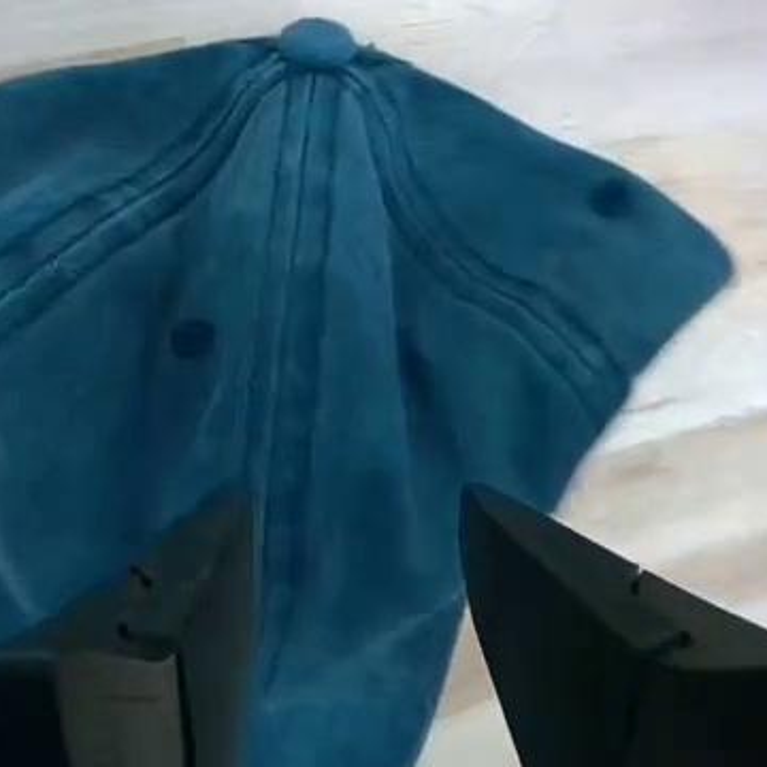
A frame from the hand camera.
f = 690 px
Q: Taking image rows numbered from the bottom, is the row of the top button near (x=320, y=45) minus the row of the blue hat positive or negative?
A: Positive.
Q: The blue hat would fall on which page of a book spread, left or right, if the image is printed as-is?
A: Left.
